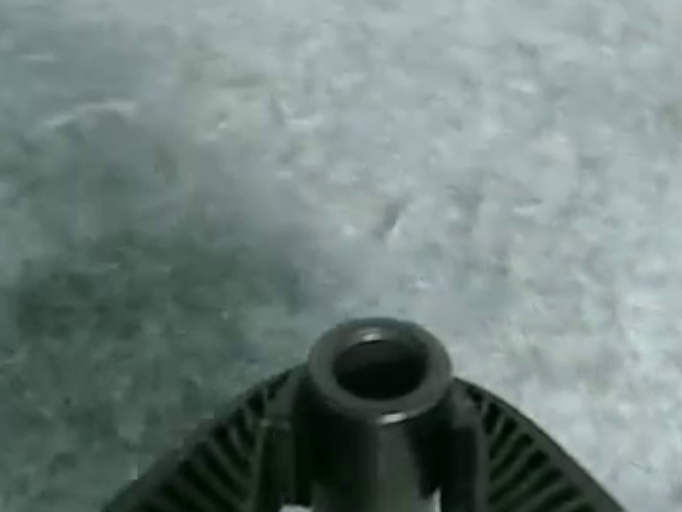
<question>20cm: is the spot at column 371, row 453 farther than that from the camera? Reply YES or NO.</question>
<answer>NO.</answer>
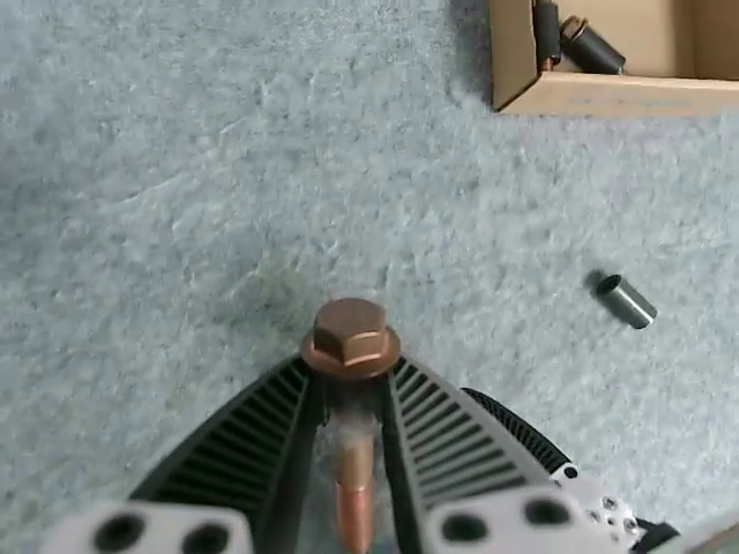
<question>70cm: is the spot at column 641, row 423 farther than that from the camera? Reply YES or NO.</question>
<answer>NO.</answer>
